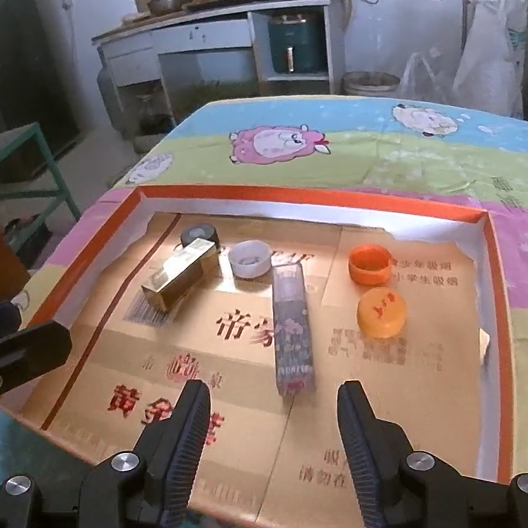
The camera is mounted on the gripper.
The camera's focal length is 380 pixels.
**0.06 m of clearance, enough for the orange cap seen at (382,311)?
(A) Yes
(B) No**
A

